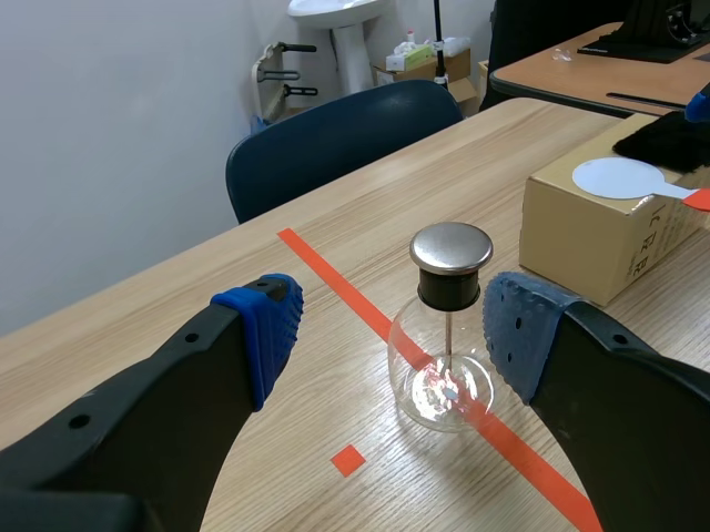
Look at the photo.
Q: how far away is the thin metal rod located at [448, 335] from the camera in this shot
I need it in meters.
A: Approx. 0.281 meters
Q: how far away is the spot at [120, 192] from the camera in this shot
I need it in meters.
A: Approx. 1.464 meters
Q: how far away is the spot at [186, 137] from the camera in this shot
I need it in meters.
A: Approx. 1.735 meters
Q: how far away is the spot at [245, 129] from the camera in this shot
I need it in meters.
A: Approx. 2.141 meters
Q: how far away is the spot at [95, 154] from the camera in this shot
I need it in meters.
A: Approx. 1.382 meters
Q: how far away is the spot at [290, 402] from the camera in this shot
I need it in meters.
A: Approx. 0.373 meters
